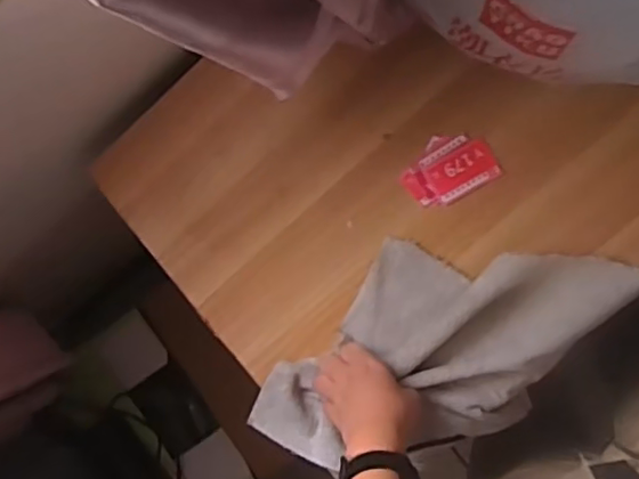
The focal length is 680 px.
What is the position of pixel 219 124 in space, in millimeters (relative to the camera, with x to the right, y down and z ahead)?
(-112, -128, 757)

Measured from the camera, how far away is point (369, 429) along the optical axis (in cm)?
62.4

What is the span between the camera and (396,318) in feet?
2.41

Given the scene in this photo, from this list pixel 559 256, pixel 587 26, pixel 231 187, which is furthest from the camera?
pixel 231 187

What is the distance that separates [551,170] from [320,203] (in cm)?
24.6

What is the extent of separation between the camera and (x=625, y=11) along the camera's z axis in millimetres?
466

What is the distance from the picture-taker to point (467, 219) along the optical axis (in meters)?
0.73

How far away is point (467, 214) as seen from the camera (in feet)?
2.38

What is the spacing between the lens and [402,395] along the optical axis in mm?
662

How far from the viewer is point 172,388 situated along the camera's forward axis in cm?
151.3

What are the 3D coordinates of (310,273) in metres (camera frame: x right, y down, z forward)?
(-0.010, 0.038, 0.757)

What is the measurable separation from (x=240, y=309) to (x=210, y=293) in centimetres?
3.8

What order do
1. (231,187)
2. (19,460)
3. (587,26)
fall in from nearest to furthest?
(587,26)
(231,187)
(19,460)

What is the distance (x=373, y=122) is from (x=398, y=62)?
68 millimetres

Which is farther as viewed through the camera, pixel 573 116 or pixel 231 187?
pixel 231 187

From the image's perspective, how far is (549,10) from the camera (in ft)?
1.63

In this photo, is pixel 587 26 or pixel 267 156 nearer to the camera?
pixel 587 26

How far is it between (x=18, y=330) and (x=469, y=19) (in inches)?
35.23

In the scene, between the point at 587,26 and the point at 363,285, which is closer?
the point at 587,26

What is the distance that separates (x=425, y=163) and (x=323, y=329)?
0.21 m

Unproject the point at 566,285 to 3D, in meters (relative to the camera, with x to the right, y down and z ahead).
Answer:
(0.252, 0.047, 0.699)

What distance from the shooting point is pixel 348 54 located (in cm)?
71.7

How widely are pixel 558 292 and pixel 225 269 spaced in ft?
1.18
